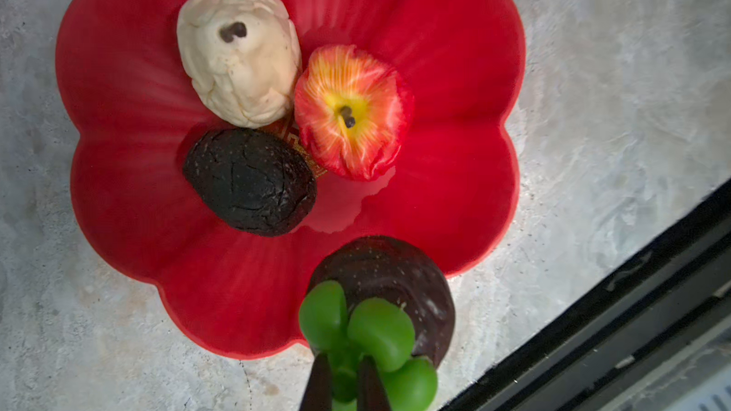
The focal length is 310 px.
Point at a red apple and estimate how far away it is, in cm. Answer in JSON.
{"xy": [353, 97], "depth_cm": 14.7}
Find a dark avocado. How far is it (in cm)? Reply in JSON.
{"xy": [250, 177], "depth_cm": 16.6}
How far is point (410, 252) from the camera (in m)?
0.117
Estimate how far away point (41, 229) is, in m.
0.234
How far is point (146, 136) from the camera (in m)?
0.194
